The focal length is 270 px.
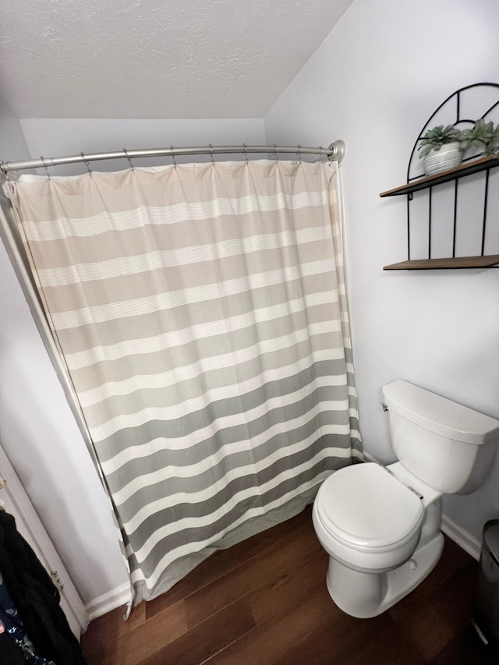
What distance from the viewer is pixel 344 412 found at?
1.58 m

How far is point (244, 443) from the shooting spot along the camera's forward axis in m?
1.39

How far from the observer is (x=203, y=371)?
1.24 metres

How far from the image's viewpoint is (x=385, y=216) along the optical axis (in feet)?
3.95

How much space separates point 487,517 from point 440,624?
456mm

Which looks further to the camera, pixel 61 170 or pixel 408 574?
pixel 61 170

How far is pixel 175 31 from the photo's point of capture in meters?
1.01

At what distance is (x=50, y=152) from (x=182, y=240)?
3.49 ft

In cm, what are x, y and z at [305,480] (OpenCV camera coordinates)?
(33, 89, 162)

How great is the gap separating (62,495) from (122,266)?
3.07 ft

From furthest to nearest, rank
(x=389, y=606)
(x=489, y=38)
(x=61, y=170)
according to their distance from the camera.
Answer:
(x=61, y=170) > (x=389, y=606) > (x=489, y=38)

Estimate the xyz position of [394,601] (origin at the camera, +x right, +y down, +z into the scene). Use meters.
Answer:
(0.61, 1.13, 1.14)

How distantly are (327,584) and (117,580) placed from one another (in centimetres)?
97

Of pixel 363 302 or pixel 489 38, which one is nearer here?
pixel 489 38

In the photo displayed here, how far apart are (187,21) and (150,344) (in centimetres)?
119

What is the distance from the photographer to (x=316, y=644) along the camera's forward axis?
1.07 m

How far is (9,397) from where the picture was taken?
3.08 ft

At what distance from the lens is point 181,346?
1.16 m

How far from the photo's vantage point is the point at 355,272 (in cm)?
146

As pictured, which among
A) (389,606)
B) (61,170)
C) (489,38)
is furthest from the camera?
(61,170)

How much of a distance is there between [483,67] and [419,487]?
4.85 feet

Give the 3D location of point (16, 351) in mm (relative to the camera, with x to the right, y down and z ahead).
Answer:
(-795, 67, 923)
